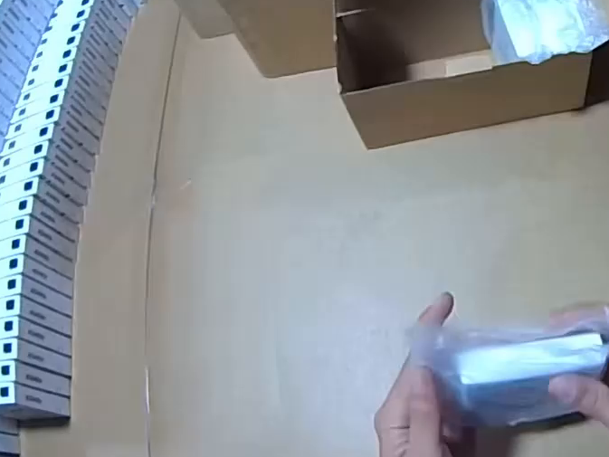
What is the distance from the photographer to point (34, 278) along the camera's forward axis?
54.9 cm

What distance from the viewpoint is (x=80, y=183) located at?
644mm

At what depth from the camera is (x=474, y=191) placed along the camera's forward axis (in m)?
0.486

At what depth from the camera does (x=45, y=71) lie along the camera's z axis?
2.108 ft

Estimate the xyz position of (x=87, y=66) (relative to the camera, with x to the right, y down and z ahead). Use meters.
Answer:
(-0.292, -0.193, 0.663)

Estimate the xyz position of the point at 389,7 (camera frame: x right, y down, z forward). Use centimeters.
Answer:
(7.2, -20.5, 48.7)

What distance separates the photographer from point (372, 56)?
21.41 inches

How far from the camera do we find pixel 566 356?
0.893 ft

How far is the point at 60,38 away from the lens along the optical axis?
2.149 feet

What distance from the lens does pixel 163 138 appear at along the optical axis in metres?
0.649

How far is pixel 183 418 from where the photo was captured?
0.512 metres

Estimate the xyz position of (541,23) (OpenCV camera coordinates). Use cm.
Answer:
(18.8, -16.9, 40.5)
